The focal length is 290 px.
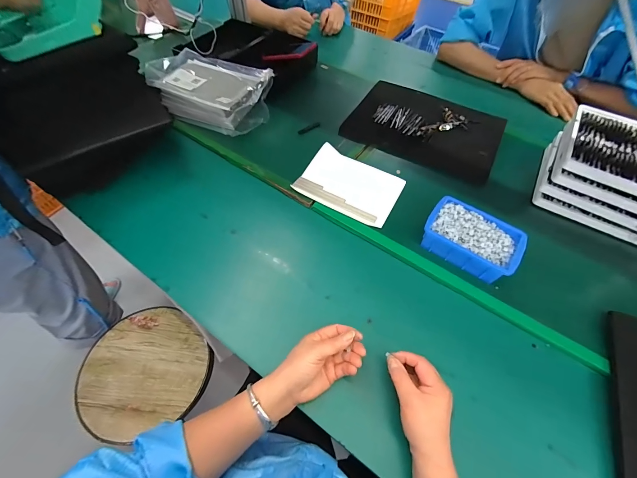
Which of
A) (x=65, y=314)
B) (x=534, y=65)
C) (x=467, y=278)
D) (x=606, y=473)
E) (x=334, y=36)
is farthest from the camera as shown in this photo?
(x=334, y=36)

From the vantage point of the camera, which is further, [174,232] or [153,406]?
[153,406]

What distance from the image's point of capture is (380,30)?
171.4 cm

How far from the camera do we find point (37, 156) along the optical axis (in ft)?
1.756

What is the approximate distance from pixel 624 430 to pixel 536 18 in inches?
38.04

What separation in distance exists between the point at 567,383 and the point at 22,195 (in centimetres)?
95.0

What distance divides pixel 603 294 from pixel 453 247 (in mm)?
281

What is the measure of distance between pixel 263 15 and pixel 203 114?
1.896 ft

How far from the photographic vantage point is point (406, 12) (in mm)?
1741

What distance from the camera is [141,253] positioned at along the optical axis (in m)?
0.513

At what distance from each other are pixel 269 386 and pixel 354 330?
13.1cm

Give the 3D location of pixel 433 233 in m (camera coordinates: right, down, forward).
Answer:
(0.192, -0.009, 0.479)

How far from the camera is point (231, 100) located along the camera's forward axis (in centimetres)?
65.0

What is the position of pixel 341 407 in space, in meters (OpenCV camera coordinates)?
(0.034, 0.245, 0.417)

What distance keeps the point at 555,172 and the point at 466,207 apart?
0.193 meters

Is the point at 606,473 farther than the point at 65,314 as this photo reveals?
No

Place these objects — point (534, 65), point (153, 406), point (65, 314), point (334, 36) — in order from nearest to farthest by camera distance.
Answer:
point (153, 406)
point (65, 314)
point (534, 65)
point (334, 36)

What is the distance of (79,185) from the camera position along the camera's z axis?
55.5 centimetres

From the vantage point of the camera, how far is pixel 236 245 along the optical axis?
0.561 metres

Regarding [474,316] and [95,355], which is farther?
[95,355]

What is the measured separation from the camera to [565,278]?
0.520 meters

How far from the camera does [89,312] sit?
30.15 inches

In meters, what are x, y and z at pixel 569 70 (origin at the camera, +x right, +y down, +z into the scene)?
(0.703, -0.471, 0.802)
